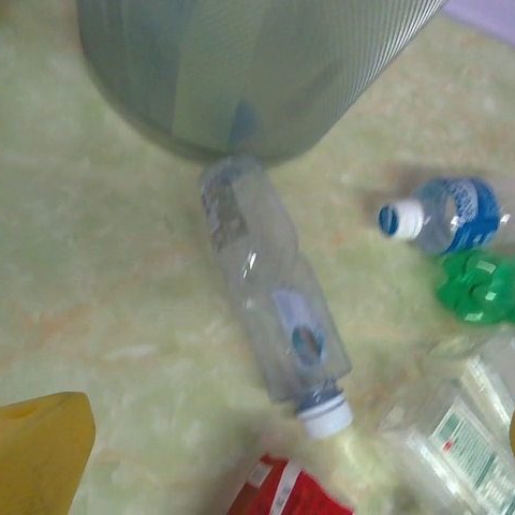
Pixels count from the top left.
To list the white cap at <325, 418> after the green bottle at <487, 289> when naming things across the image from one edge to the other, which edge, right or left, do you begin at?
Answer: Right.
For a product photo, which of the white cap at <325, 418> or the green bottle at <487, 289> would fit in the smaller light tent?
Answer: The white cap.
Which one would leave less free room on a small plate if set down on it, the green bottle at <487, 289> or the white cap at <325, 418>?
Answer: The green bottle.
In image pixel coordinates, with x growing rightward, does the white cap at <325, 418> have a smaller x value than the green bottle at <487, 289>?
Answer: Yes.
